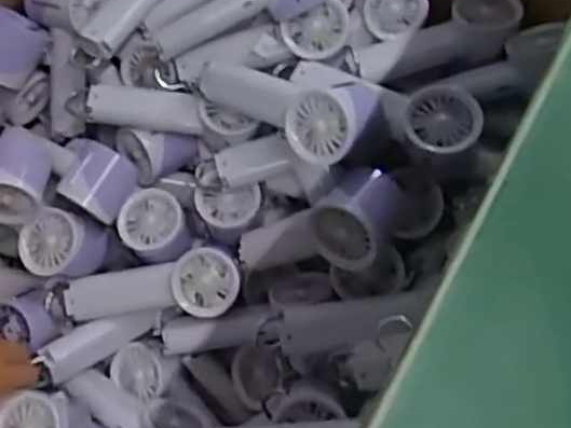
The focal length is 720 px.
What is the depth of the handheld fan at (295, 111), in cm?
63.2
